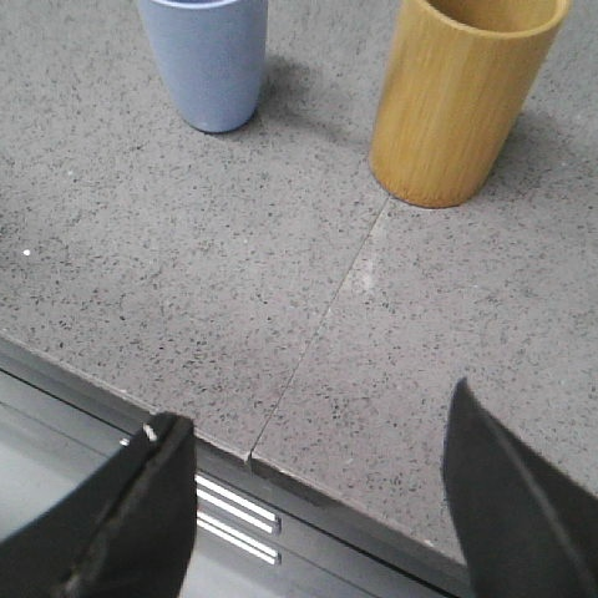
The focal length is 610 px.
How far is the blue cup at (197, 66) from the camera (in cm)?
37.4
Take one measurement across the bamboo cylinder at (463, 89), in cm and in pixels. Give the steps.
Real span ≈ 7.6 cm
Opposite edges: (391, 54), (516, 115)
Apparent span = sqrt((516 - 391)^2 + (115 - 54)^2) = 139 px
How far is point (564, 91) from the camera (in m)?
0.459
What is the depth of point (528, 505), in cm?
7.9
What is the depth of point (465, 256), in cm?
38.1
